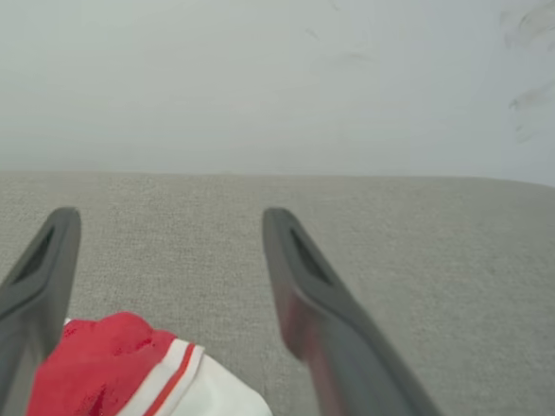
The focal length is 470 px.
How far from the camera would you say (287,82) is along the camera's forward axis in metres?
0.549

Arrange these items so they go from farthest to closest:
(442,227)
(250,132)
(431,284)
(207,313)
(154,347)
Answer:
(250,132)
(442,227)
(431,284)
(207,313)
(154,347)

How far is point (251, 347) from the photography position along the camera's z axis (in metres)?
0.260

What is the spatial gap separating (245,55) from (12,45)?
0.272 meters

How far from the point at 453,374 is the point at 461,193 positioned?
213mm

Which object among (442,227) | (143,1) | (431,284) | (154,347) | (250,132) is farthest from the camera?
(250,132)

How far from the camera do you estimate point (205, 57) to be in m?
0.520

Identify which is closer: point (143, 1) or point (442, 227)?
point (442, 227)

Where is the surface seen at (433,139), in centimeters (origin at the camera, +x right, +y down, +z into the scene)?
(18.2, -8.4, 60.9)

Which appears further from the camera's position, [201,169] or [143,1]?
[201,169]

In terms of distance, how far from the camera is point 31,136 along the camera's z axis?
1.782ft

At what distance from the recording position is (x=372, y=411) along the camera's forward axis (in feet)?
0.233

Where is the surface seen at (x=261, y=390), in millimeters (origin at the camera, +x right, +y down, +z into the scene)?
(-8, 92, 239)

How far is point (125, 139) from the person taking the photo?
561mm

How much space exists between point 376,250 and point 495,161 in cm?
35.7

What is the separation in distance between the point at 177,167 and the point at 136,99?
105 mm

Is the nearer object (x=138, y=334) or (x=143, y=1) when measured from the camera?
(x=138, y=334)

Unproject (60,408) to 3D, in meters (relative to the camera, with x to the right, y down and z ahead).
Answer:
(-0.081, 0.076, 0.162)

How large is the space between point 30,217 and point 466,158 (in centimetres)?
51.7

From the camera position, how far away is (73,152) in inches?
22.13

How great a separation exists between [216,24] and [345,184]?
22.9 cm

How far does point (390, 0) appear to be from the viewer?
0.516 metres

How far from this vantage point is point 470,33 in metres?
0.545
